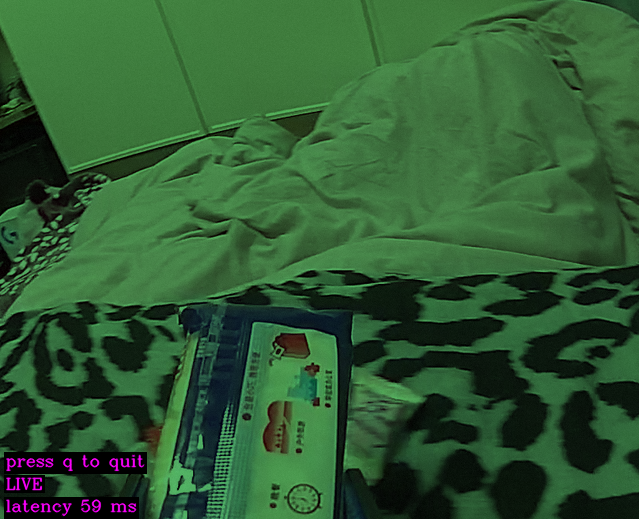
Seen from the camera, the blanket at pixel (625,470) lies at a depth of 161 mm.
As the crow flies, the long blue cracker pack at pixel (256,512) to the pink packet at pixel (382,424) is 99 mm.
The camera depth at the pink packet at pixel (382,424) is 190 mm.
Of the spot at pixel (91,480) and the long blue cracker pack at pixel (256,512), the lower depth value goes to the long blue cracker pack at pixel (256,512).
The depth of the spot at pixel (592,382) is 201 mm.
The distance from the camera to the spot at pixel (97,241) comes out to 776 mm.
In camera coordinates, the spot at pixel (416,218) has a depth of 660 mm.
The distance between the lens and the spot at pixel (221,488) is 102 mm.
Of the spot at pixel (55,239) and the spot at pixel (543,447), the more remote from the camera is the spot at pixel (55,239).
